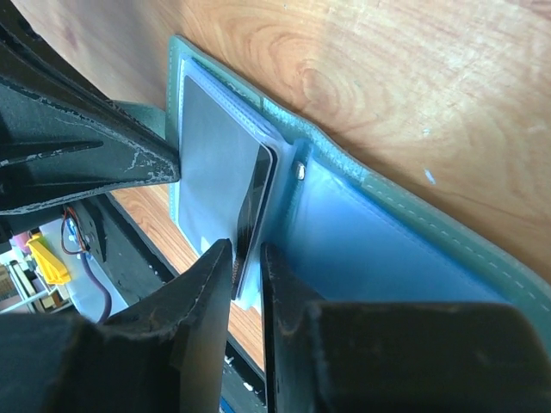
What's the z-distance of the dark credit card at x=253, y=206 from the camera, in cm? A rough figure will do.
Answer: Depth: 14cm.
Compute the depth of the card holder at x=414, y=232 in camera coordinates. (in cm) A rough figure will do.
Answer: I'd estimate 10cm.
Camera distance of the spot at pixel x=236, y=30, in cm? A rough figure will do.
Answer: 12cm or so.
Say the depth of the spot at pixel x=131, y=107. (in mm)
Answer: The depth is 170mm.
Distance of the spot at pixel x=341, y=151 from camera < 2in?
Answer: No
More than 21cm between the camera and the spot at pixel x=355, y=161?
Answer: No
